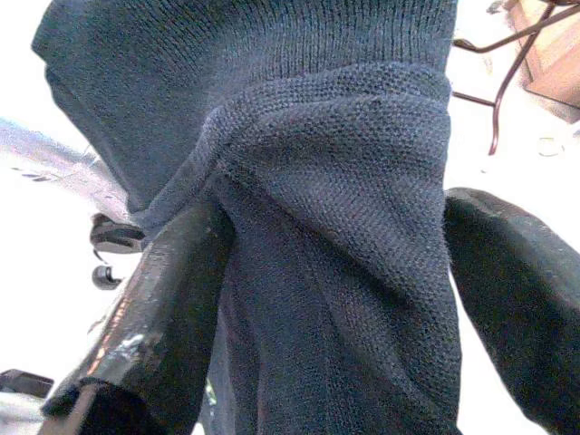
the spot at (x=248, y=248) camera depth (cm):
10
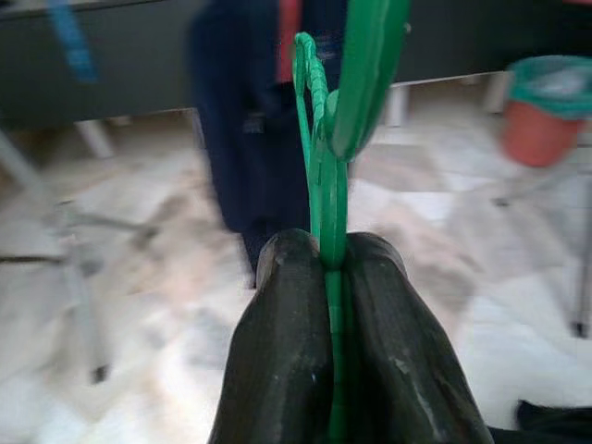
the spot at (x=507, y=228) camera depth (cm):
102
